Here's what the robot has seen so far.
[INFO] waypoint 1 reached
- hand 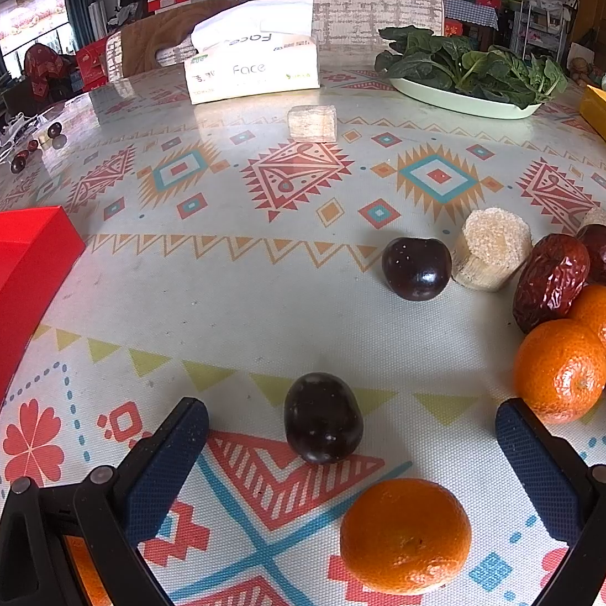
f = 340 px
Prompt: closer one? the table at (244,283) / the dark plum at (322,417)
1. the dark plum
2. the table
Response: 1. the dark plum

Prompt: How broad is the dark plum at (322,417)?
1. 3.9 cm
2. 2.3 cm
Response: 2. 2.3 cm

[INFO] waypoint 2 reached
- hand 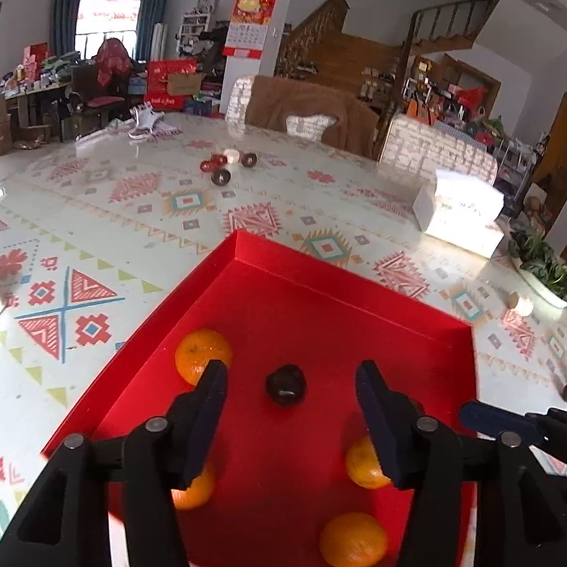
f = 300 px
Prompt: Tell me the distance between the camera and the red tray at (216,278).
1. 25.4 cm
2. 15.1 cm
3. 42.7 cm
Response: 1. 25.4 cm

